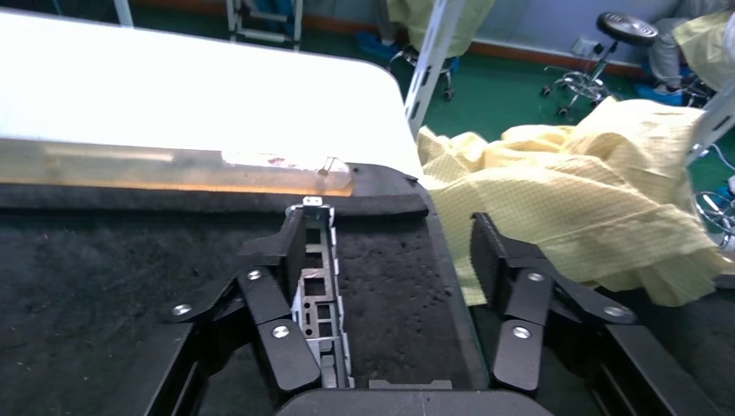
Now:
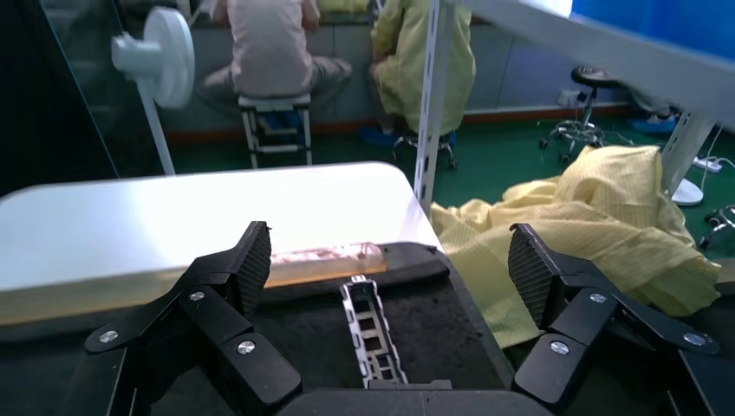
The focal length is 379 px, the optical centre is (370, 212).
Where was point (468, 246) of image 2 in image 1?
[454, 185]
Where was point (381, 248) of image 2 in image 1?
[351, 167]
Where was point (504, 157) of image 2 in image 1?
[502, 97]
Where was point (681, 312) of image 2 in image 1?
[670, 302]
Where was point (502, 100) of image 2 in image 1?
[515, 34]
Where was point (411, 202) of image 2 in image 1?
[398, 118]
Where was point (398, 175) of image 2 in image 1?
[391, 83]
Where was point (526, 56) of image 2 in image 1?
out of view
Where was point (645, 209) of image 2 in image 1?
[666, 181]
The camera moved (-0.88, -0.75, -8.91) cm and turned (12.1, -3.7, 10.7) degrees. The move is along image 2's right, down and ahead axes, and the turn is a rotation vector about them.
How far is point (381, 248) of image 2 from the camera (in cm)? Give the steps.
Same point in image 1: (351, 167)
Lens distortion: small
Corrected for the turn = (351, 167) rotated by (-12.1, 3.7, -10.7) degrees = (375, 249)
Shift in x = 375 − 381 = -6 px, too small to triangulate
Depth by eye ≈ 44.5 cm
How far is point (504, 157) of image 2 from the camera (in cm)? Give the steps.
Same point in image 1: (502, 97)
Lens distortion: small
Corrected for the turn = (502, 97) rotated by (-12.1, 3.7, -10.7) degrees = (507, 154)
Shift in x = 507 − 504 = 3 px, too small to triangulate
Depth by eye ≈ 245.5 cm
